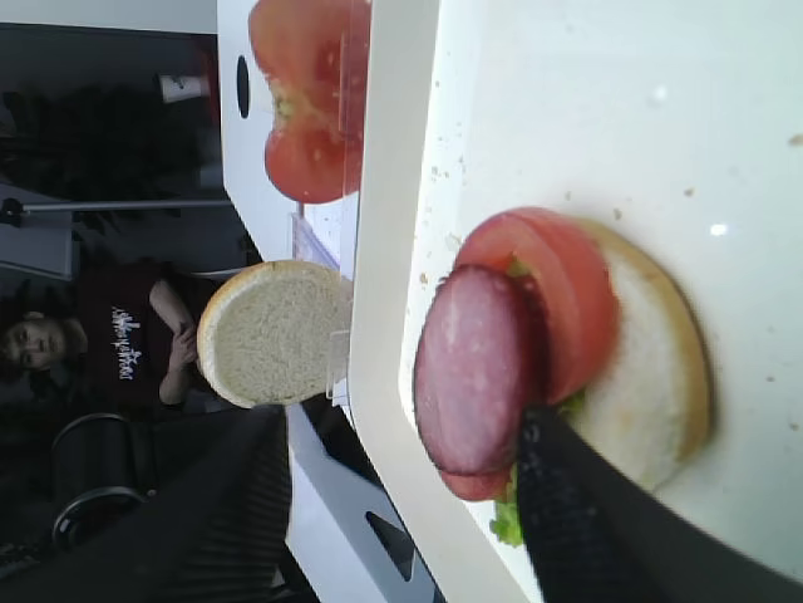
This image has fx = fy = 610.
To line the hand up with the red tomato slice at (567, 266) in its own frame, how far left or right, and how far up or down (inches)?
You'd move 1.5in to the right and 1.0in up.
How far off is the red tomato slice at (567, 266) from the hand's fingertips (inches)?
Estimated at 2.3in.
